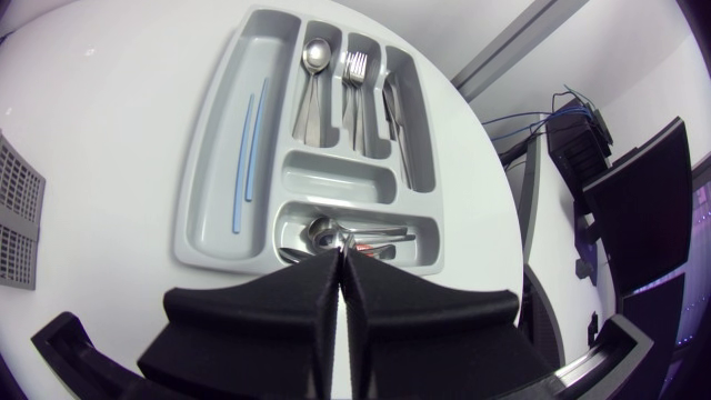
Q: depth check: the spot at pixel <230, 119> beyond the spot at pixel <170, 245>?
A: yes
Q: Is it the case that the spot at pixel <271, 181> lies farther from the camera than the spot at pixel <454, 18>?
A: no
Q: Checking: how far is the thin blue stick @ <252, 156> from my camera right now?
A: 0.264 m
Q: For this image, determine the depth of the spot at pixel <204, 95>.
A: 0.272 m
